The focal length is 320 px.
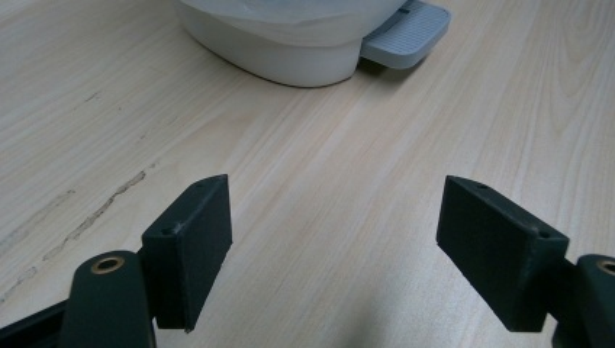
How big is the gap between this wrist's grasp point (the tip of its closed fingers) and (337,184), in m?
0.061

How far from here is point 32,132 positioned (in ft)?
0.640

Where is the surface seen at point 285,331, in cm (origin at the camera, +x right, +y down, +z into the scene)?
(-0.9, 6.6, 13.1)

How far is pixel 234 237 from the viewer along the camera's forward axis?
156mm

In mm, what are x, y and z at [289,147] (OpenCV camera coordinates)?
(-10, -16, 189)

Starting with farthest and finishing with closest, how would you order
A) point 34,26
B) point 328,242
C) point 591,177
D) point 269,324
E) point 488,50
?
1. point 34,26
2. point 488,50
3. point 591,177
4. point 328,242
5. point 269,324

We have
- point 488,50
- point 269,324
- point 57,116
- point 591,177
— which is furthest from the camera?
point 488,50

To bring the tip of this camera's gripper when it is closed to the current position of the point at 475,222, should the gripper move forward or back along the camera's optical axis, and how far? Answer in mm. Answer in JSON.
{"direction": "back", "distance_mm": 29}

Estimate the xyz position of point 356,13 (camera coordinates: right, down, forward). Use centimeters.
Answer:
(3.0, -9.6, 18.8)

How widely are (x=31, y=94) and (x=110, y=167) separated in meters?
0.100

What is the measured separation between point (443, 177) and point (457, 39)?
14.3cm

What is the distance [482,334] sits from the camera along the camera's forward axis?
129 mm

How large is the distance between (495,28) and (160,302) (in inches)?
12.26

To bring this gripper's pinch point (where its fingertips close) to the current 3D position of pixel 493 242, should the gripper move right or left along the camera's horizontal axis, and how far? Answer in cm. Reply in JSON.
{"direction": "right", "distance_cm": 3.6}

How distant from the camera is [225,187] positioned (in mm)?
96

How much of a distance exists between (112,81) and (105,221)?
0.116 meters

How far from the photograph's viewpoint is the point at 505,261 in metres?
0.074

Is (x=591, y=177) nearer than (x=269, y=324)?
No

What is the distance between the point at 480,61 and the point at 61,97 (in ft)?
0.993

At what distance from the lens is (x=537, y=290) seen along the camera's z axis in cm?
6.9

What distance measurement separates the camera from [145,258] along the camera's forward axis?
0.068 metres

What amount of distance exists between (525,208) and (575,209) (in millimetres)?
25

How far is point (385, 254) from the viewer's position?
15.0 cm

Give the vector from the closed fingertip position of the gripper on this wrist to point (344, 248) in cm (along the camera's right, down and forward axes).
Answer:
(0.8, 3.0, 4.0)

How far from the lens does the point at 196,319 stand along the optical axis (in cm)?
7.4

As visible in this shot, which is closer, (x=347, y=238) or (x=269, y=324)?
(x=269, y=324)
